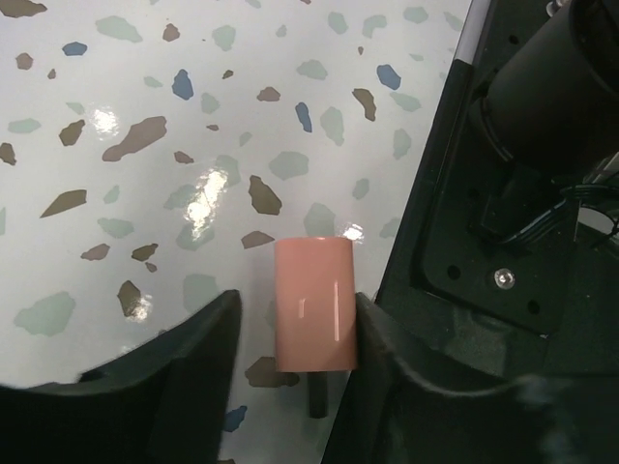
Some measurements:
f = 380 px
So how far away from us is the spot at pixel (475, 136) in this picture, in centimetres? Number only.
18.4
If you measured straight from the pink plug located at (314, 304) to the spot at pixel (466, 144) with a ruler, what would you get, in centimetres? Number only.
11.3
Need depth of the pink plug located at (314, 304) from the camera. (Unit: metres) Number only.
0.129
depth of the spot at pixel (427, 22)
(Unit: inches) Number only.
8.4
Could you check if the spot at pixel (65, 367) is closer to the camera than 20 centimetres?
Yes
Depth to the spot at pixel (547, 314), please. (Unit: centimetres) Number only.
16.8
